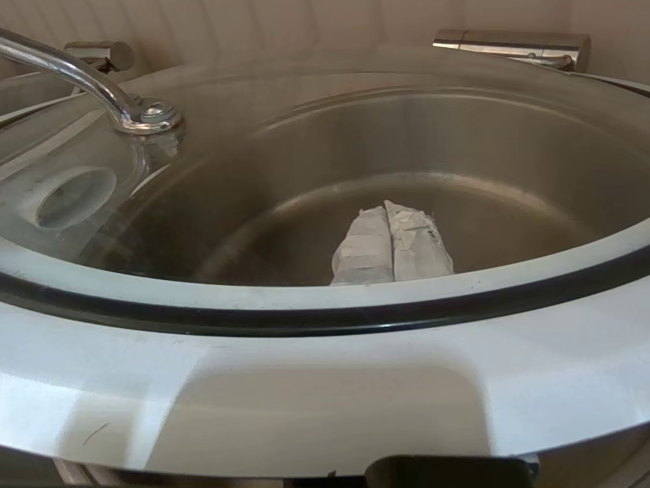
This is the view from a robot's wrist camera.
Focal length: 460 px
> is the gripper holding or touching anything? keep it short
can't tell, no clear grasp visible
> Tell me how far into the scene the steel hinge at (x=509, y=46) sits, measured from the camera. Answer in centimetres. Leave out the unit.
33.4
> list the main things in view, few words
metal basin, clear lid with pale rim, curved metal handle, metal cylindrical fittings, white bundles
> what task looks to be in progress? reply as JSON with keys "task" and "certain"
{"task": "possibly opening or closing the lid of a container", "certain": false}
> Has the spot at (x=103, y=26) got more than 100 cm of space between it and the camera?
no
